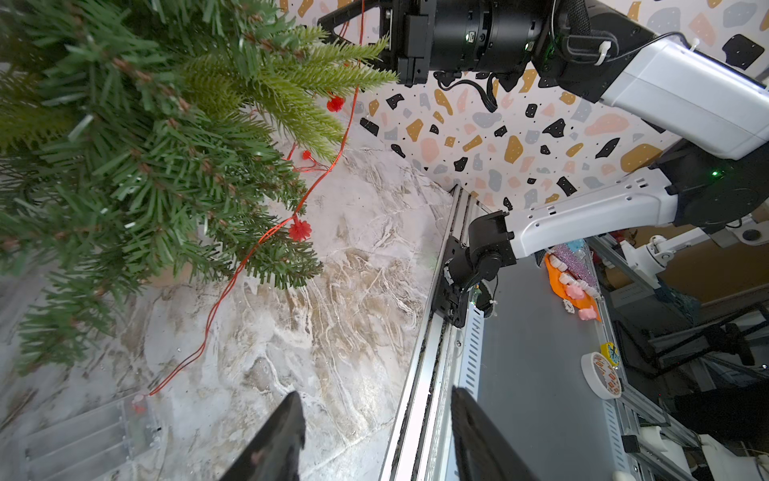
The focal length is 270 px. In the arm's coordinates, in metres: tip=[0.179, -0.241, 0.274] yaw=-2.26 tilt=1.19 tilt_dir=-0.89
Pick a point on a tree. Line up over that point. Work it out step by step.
Tree: at (148, 92)
Where the gripper would land: (266, 453)
Error right in the image: about -0.111 m
Error up in the image: about 0.097 m
Image right, in the arm's axes = (cos(yaw), sin(yaw)) = (cos(-2.26), sin(-2.26)) = (-0.636, -0.772)
Image up, in the arm's axes = (-sin(yaw), cos(yaw)) = (0.772, -0.636)
Move = error right * image right + error up * image up = -0.111 * (-0.636, -0.772) + 0.097 * (0.772, -0.636) = (0.145, 0.024) m
Goal = tip + move = (0.179, -0.241) + (0.145, 0.024) = (0.324, -0.217) m
Distance to move = sqrt(0.145^2 + 0.024^2) = 0.147 m
Lined up before the move (within 0.02 m)? 0.147 >= 0.02, so no
